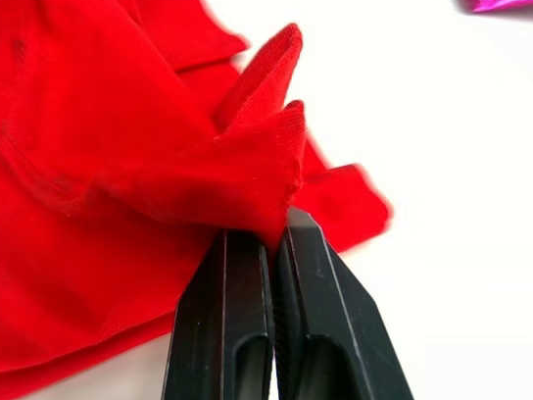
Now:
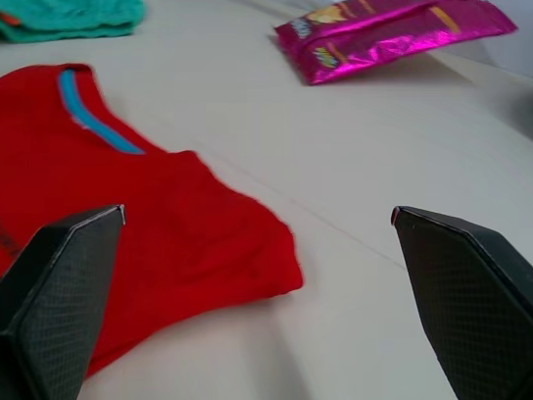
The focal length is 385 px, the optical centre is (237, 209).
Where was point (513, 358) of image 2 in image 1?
on the gripper
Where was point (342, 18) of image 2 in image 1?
out of view
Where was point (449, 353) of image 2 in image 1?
on the gripper
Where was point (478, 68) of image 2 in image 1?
out of view
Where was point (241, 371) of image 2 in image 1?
hidden
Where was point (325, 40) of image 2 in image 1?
out of view
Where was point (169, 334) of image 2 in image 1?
hidden
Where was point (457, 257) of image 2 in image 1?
on the gripper
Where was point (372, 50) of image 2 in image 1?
out of view
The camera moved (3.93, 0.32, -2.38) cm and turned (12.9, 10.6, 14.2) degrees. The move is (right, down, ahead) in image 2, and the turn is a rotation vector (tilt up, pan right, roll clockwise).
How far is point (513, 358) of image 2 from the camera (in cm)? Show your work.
Same point in image 1: it moves with the camera, so can't triangulate
Depth by eye ≈ 5.9 cm
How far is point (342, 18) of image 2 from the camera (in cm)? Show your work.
Same point in image 1: out of view, so can't triangulate
Depth by eye ≈ 42.0 cm
